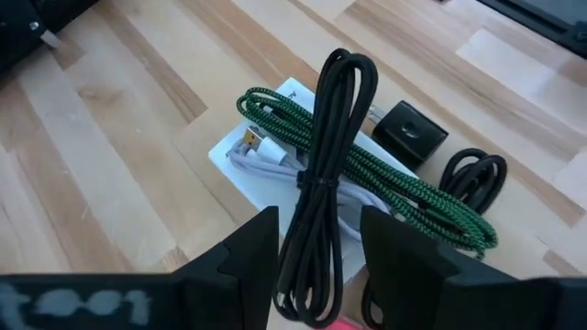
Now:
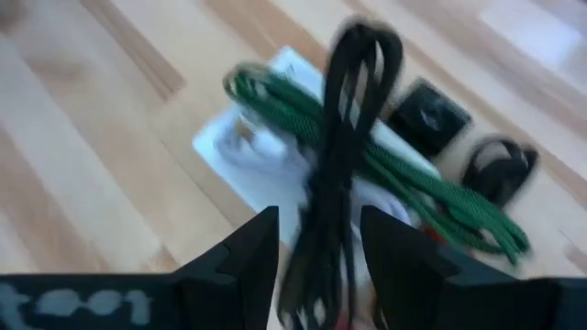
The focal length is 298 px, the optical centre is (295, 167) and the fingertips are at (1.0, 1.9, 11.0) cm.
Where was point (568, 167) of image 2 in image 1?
[538, 176]
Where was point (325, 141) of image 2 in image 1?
[315, 146]
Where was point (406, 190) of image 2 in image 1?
[388, 190]
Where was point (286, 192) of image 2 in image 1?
[286, 194]
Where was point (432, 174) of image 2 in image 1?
[410, 177]
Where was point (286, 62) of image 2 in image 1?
[290, 90]
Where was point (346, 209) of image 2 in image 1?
[333, 205]
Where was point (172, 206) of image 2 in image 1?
[188, 210]
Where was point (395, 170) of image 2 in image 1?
[379, 173]
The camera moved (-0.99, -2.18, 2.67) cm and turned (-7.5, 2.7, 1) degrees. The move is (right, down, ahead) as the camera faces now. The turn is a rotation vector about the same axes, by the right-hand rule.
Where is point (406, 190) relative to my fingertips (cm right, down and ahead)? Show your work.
Same point in image 1: (388, 190)
Lens distortion: small
Without the rotation = (388, 190) rotated by (7.5, -2.7, -1) degrees = (373, 149)
Shift in y = 149 − 190 = -41 px
Pixels from centre = 149 − 167 = -18 px
Depth = (focal length × move down − pixels from centre × move ahead) / shift = (298 × (-2.18) − (-18) × 2.67) / (-41) = (-649.64 − (-48.06)) / (-41) = -601.58 / (-41) = 14.7 cm
Right of the camera = (x − centre x) × depth / focal length = (406 − 295) × 14.7 / 298 = 5.5 cm
Down from the camera = (y − centre y) × depth / focal length = (190 − 167) × 14.7 / 298 = 1.1 cm
Offset = (right, down, depth) − fingertips = (5.5, 1.1, 14.7) − (1.0, 1.9, 11.0) = (4.5, -0.8, 3.7) cm
Between the fingers? no
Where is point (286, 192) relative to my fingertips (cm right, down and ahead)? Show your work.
Same point in image 1: (286, 194)
Lens distortion: small
Without the rotation = (286, 194) rotated by (7.5, -2.7, -1) degrees = (272, 155)
Shift in y = 155 − 192 = -37 px
Pixels from centre = 155 − 167 = -12 px
Depth = (focal length × move down − pixels from centre × move ahead) / shift = (298 × (-2.18) − (-12) × 2.67) / (-37) = (-649.64 − (-32.04)) / (-37) = -617.6 / (-37) = 16.7 cm
Right of the camera = (x − centre x) × depth / focal length = (286 − 295) × 16.7 / 298 = -0.5 cm
Down from the camera = (y − centre y) × depth / focal length = (192 − 167) × 16.7 / 298 = 1.4 cm
Offset = (right, down, depth) − fingertips = (-0.5, 1.4, 16.7) − (1.0, 1.9, 11.0) = (-1.5, -0.5, 5.7) cm
Between the fingers? no
